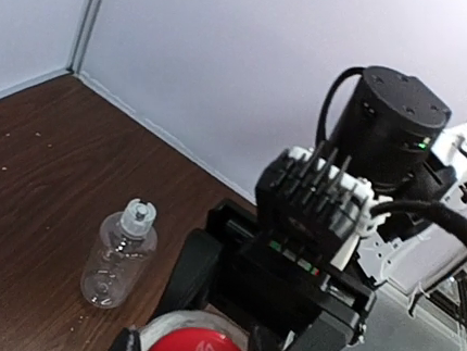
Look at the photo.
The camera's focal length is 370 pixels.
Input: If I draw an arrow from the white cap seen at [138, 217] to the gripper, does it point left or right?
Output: right
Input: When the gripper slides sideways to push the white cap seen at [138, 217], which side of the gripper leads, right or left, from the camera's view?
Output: left
